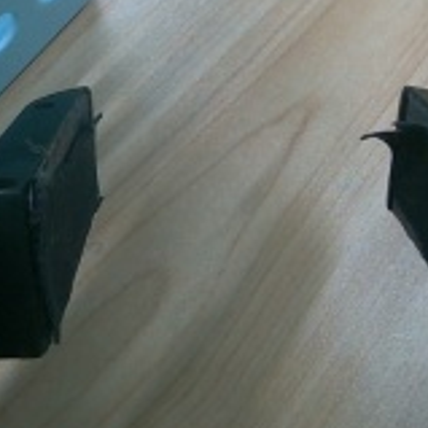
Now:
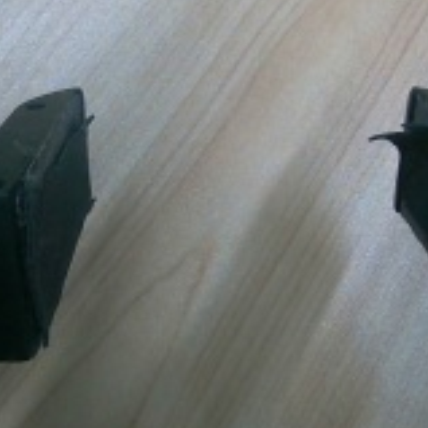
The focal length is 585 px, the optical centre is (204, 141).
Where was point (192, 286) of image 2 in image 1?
[296, 133]
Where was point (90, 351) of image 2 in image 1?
[202, 174]
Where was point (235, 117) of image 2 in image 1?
out of view
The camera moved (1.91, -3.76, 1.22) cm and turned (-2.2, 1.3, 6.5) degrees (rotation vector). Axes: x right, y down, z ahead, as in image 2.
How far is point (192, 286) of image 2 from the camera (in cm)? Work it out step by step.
In image 1: (296, 133)
Lens distortion: small
With the camera's turn undone = (296, 133) rotated by (2.2, -1.3, -6.5) degrees = (280, 101)
Parallax in y = 101 − 286 = -185 px
Pixels from centre = 101 − 141 = -40 px
Depth = (focal length × move down − pixels from centre × move ahead) ÷ parallax = (585 × (-3.76) − (-40) × 1.22) ÷ (-185) = (-2199.6 − (-48.8)) ÷ (-185) = -2150.8 ÷ (-185) = 11.6 cm
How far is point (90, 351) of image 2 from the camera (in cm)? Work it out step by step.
In image 1: (202, 174)
Lens distortion: small
With the camera's turn undone = (202, 174) rotated by (2.2, -1.3, -6.5) degrees = (191, 152)
Parallax in y = 152 − 351 = -199 px
Pixels from centre = 152 − 141 = 11 px
Depth = (focal length × move down − pixels from centre × move ahead) ÷ parallax = (585 × (-3.76) − 11 × 1.22) ÷ (-199) = (-2199.6 − 13.42) ÷ (-199) = -2213.02 ÷ (-199) = 11.1 cm
